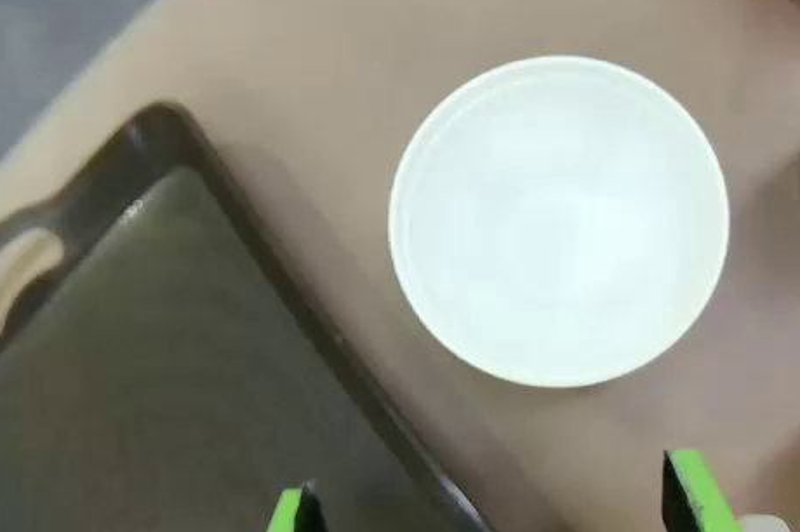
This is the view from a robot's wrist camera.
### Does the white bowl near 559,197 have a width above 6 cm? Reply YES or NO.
YES

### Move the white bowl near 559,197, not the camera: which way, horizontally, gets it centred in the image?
Left

